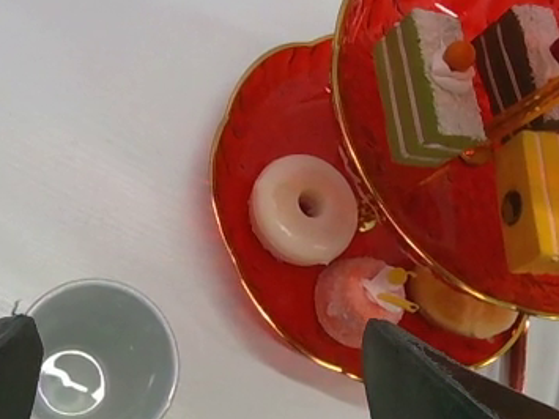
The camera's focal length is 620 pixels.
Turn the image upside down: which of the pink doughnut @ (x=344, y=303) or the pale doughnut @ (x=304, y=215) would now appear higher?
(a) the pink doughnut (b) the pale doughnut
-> (a)
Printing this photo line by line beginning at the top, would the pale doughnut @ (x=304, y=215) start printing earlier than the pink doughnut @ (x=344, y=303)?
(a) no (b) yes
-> (b)
